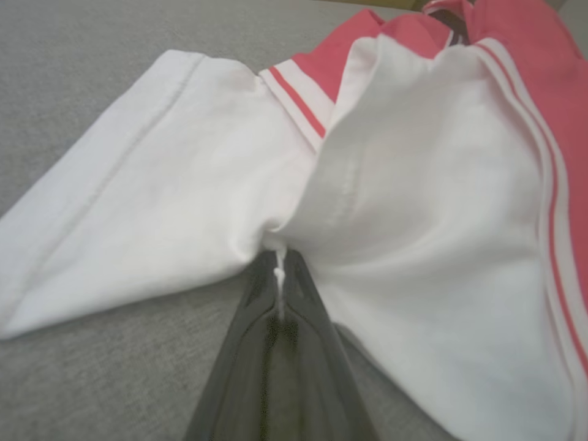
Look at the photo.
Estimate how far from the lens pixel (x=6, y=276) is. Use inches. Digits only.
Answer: 3.0
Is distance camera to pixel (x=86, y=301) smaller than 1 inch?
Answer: No
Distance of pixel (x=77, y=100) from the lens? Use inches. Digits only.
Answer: 5.0
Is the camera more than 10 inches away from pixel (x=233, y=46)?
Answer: No
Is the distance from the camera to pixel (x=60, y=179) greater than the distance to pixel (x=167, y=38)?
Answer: No
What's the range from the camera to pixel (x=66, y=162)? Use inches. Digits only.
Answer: 4.0
